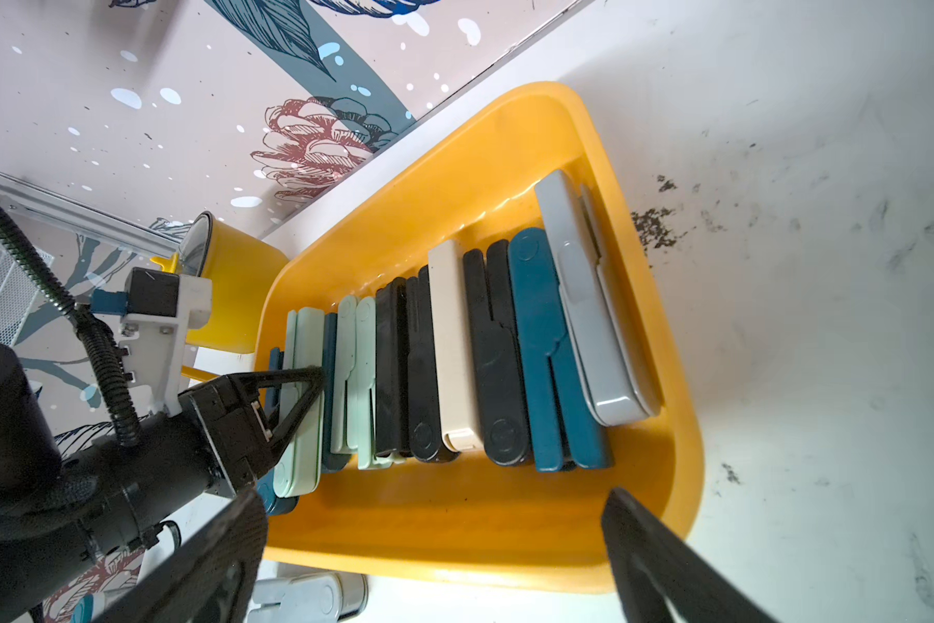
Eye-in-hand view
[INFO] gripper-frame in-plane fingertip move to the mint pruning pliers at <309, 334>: left: 11.8cm, down: 7.9cm
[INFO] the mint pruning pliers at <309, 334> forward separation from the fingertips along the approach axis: 21.9cm
